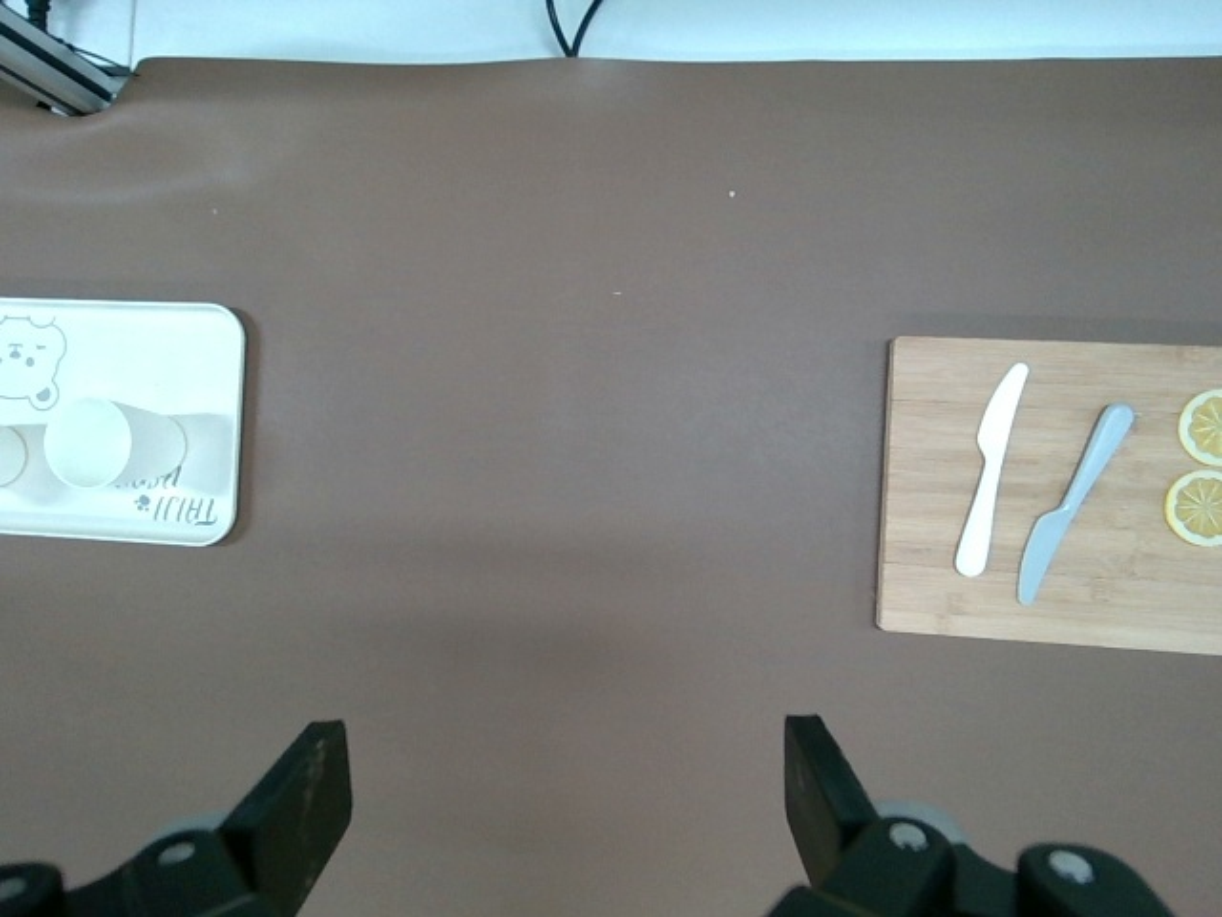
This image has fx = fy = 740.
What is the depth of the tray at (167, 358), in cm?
69.3
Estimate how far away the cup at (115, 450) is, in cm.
60.5
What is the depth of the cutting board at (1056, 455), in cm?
58.8
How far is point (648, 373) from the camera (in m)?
0.632
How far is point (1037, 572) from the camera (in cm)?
57.8
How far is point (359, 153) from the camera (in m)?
0.664
